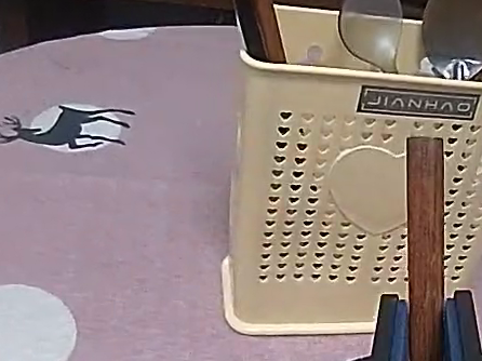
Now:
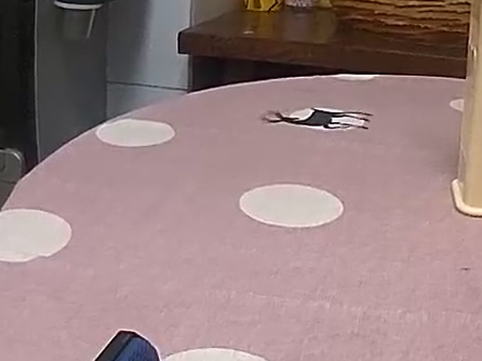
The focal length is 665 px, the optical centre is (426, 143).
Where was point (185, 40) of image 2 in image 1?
out of view
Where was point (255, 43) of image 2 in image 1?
out of view
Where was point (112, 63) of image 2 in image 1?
out of view
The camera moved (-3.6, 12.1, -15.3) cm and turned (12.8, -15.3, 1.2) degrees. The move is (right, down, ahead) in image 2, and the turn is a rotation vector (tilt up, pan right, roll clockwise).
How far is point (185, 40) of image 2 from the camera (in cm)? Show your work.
Same point in image 1: out of view, so can't triangulate
Depth by eye ≈ 102.0 cm
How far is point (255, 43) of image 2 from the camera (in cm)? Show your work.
Same point in image 1: out of view, so can't triangulate
Depth by eye ≈ 102.3 cm
